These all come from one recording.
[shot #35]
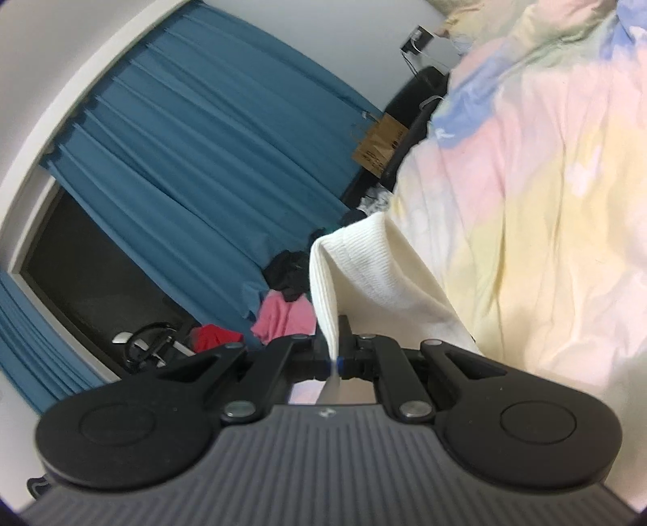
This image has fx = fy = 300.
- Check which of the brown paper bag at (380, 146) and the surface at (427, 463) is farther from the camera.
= brown paper bag at (380, 146)
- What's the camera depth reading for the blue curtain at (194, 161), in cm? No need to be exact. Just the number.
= 153
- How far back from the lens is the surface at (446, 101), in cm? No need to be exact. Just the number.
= 70
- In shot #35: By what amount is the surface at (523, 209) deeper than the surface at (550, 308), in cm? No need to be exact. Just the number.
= 9
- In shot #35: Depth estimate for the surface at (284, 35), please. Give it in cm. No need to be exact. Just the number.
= 153
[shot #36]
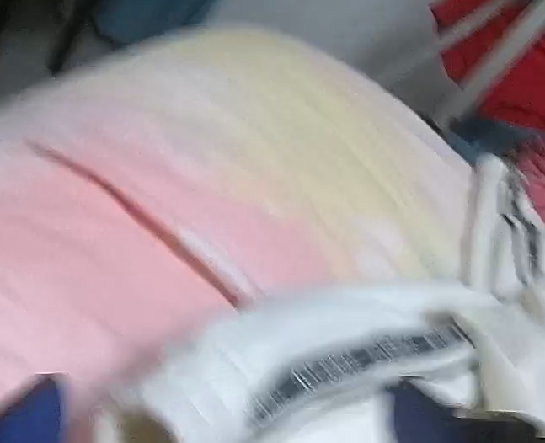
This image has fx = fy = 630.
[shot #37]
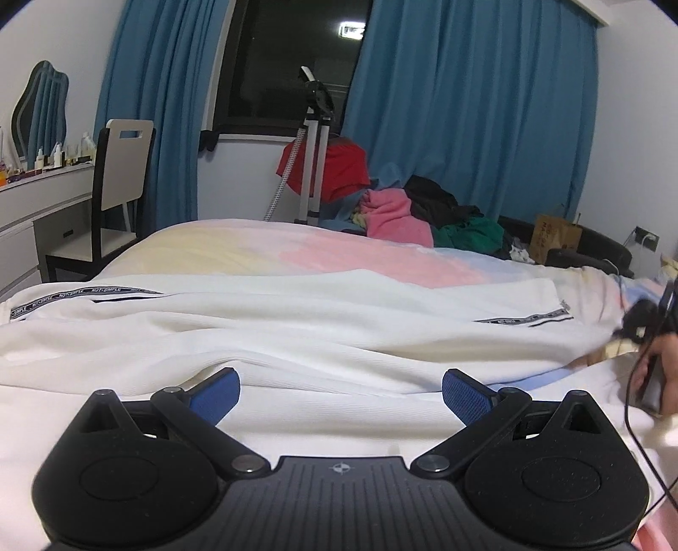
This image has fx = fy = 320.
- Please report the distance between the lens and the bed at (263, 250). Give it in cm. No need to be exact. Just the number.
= 54
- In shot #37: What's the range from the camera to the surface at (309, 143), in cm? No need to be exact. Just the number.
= 110
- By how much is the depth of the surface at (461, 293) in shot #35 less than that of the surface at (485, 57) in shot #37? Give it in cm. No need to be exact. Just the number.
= 100
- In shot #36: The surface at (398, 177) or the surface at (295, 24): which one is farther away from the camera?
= surface at (295, 24)
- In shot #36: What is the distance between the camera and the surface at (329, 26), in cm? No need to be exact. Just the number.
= 182
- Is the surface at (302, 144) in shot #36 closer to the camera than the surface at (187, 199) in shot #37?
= yes
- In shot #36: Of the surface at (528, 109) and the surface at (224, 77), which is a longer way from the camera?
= surface at (528, 109)
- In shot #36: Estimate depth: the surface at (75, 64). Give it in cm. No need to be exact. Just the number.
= 169
